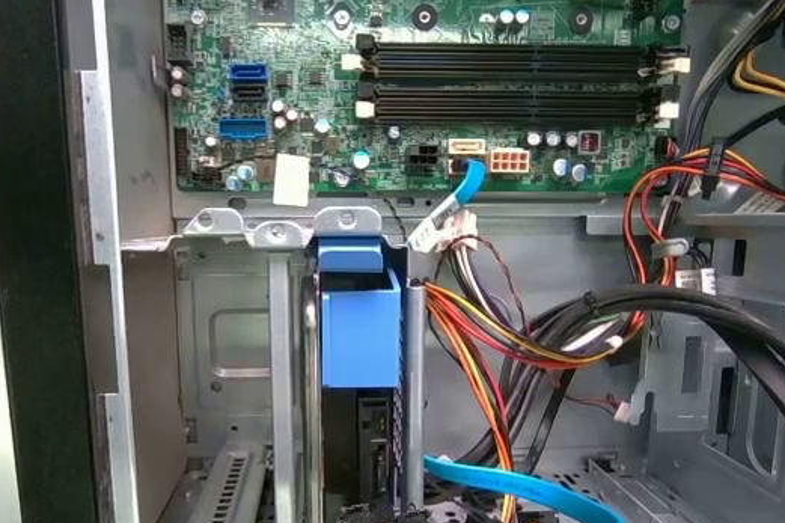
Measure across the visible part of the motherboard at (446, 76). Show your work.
Physical size ≈ 24.1 cm
Edge pixels: (167, 76), (675, 76)
Size in pixels = 675 − 167 = 508 px
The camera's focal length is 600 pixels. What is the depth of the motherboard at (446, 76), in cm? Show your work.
Distance = focal length × physical size / size in pixels = 600 × 24.1 / 508 = 28.5 cm
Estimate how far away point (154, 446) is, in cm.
25.0
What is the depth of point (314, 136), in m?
0.287
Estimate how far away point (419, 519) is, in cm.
15.0
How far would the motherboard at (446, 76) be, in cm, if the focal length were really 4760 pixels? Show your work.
Distance = focal length × physical size / size in pixels = 4760 × 24.1 / 508 = 225.8 cm
